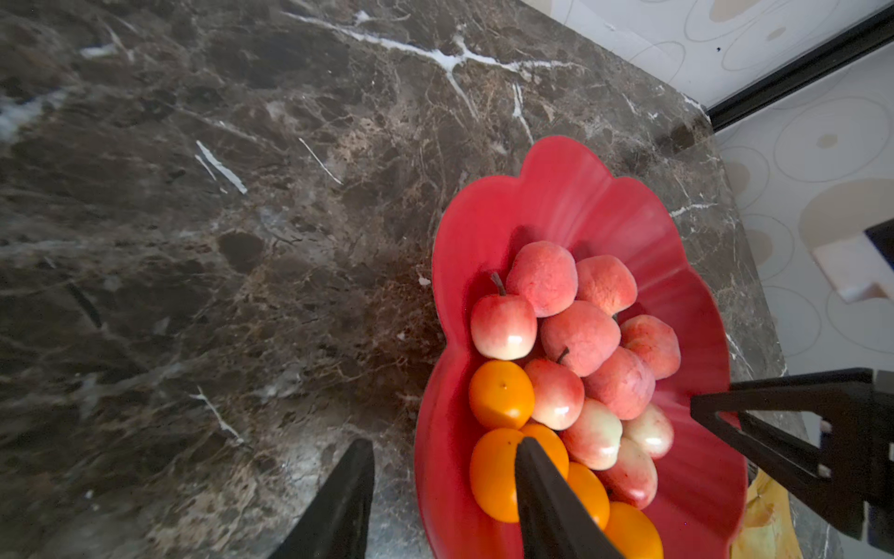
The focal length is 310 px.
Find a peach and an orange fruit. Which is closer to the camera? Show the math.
Peach: at (541, 278), depth ~ 17.0 cm
Orange fruit: at (501, 389), depth ~ 14.6 cm
Comparison: 14.6 < 17.0
Answer: orange fruit
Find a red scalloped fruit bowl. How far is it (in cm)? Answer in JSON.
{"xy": [566, 202], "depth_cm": 19.7}
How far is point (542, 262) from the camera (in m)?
0.171
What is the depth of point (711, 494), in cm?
19.2
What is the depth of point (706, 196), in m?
0.412
